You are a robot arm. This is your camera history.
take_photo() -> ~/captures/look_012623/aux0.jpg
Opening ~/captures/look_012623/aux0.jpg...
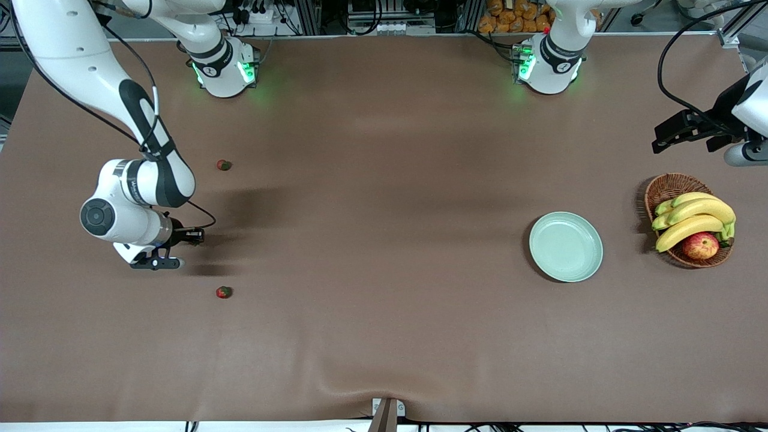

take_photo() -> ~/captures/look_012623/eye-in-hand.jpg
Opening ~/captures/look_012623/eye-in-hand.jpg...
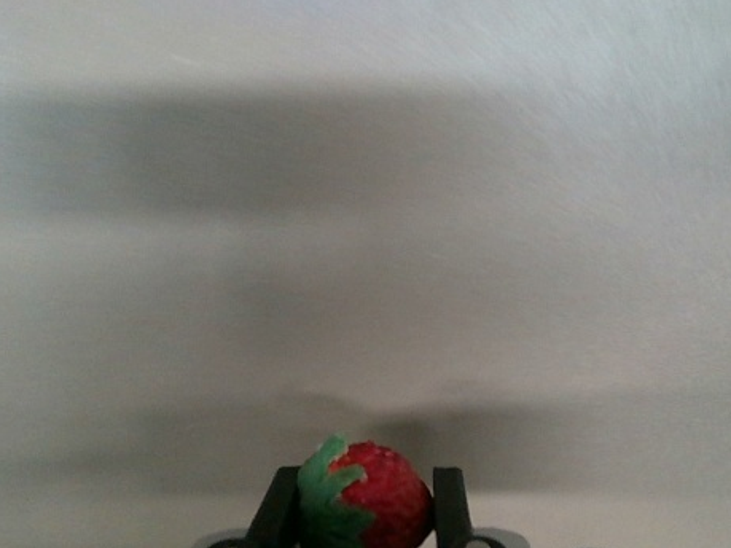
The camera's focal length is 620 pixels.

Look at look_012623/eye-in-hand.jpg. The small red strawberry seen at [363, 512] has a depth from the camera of 13.1 cm.
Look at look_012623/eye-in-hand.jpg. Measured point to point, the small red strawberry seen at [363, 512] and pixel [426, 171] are 7.9 cm apart.
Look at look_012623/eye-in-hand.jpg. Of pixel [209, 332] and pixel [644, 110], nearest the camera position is pixel [644, 110].
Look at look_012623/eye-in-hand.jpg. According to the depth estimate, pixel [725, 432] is 16.2 cm from the camera.
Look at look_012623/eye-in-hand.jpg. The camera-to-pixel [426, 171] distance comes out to 14.9 cm.
